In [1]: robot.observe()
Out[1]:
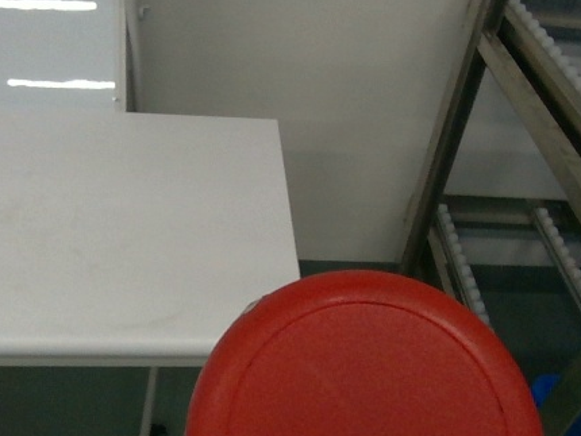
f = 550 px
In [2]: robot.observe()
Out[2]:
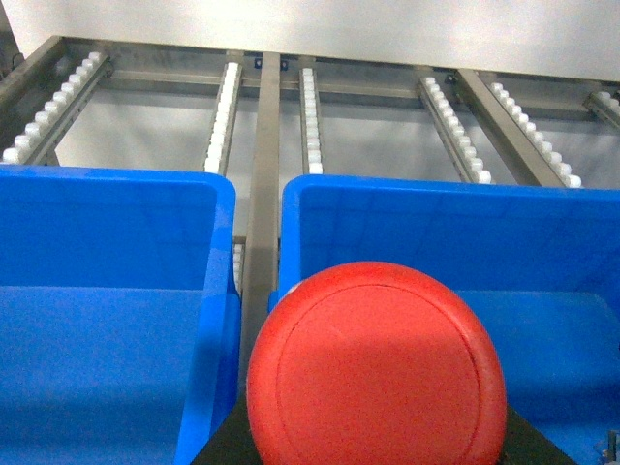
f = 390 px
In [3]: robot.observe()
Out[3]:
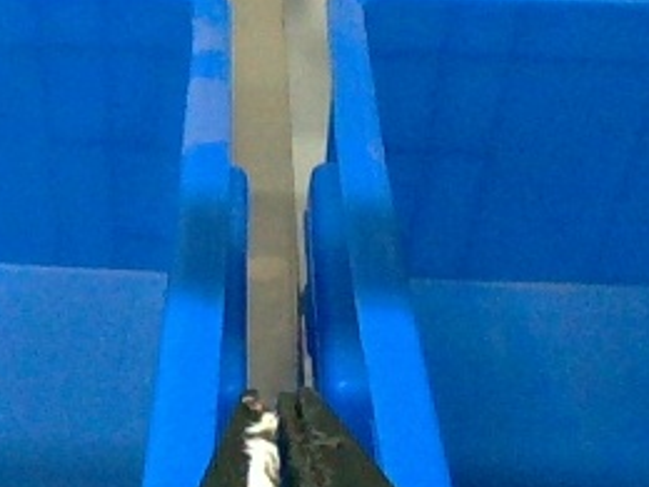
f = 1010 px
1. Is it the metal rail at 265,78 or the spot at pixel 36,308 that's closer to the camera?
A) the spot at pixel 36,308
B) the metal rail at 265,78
A
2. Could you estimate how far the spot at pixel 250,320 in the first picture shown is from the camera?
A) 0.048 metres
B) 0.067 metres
B
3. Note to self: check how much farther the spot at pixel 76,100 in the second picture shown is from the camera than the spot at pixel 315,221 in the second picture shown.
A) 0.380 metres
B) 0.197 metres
A
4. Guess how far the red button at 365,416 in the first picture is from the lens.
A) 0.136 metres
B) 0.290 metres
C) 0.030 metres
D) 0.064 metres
D
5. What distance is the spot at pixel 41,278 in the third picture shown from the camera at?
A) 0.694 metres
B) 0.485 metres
B
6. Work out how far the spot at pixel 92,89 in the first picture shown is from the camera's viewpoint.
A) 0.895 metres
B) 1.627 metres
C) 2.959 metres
A
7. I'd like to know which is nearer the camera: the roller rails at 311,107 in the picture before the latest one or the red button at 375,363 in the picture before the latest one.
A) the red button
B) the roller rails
A
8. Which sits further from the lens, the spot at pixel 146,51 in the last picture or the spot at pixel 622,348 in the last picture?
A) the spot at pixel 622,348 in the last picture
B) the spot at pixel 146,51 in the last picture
A
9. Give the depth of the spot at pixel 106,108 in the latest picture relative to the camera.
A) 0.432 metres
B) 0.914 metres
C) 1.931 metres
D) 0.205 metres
A
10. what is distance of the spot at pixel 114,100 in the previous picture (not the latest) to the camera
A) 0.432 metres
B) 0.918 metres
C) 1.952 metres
B
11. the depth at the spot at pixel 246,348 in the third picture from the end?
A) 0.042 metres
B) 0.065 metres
B
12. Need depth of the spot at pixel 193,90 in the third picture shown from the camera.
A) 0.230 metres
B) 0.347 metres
B
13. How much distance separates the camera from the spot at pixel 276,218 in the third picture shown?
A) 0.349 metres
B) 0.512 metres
B
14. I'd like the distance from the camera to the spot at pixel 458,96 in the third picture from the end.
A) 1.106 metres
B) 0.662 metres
A
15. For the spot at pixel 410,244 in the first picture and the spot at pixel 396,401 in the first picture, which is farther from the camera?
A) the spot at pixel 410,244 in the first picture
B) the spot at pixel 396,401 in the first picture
A
